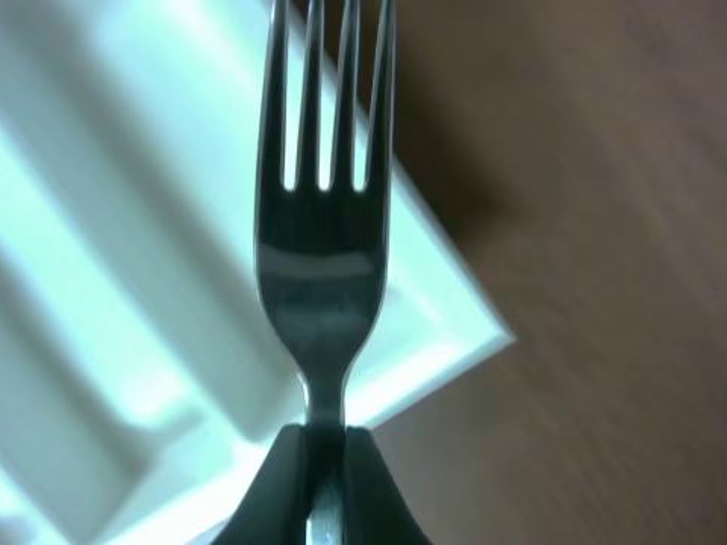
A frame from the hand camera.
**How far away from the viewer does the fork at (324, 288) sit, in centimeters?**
That's 9.3 cm.

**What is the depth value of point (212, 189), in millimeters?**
The camera is 235 mm from point (212, 189).

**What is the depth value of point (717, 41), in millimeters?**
About 231 mm.

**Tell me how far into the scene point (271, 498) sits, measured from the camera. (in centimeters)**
Around 6.4 cm.

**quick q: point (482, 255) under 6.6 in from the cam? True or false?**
false

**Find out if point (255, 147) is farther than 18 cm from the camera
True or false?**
true

